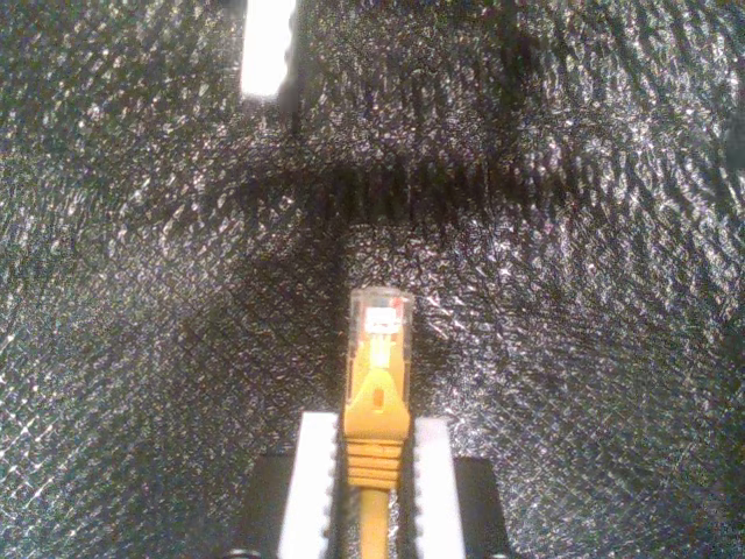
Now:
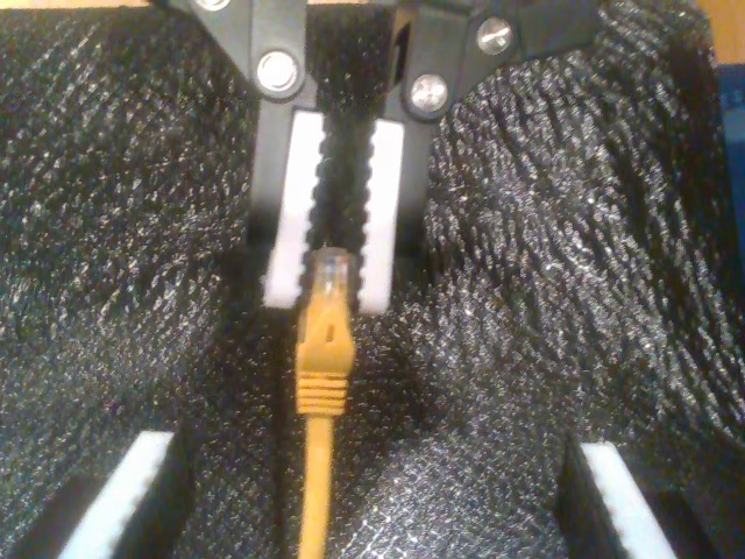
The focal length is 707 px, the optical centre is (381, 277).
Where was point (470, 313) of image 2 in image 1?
[568, 255]
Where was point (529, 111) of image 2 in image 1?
[652, 24]
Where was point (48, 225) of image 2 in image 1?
[107, 131]
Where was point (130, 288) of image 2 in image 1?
[195, 206]
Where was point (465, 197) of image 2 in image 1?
[570, 122]
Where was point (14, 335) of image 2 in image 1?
[69, 250]
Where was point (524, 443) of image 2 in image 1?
[620, 402]
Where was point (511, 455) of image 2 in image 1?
[604, 414]
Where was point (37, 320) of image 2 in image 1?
[94, 236]
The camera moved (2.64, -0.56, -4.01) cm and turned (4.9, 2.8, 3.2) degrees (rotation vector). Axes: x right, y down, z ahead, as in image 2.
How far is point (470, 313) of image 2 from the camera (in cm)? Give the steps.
Match in image 1: (568, 255)
Lens distortion: small
With the camera's turn undone = (568, 255) rotated by (-4.9, -2.8, -3.2) degrees = (532, 306)
Disparity in x = 532 - 470 = 62 px
Pixels from centre = 532 - 381 = 151 px
Depth = (focal length * move right - pixels from centre * move ahead) / disparity = (707 * 2.64 - 151 * (-4.01)) / 62 = (1866.48 - (-605.51)) / 62 = 2471.99 / 62 = 39.9 cm
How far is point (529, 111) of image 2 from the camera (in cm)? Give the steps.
Match in image 1: (652, 24)
Lens distortion: small
With the camera's turn undone = (652, 24) rotated by (-4.9, -2.8, -3.2) degrees = (594, 81)
Disparity in x = 594 - 529 = 65 px
Pixels from centre = 594 - 381 = 213 px
Depth = (focal length * move right - pixels from centre * move ahead) / disparity = (707 * 2.64 - 213 * (-4.01)) / 65 = (1866.48 - (-854.13)) / 65 = 2720.61 / 65 = 41.9 cm
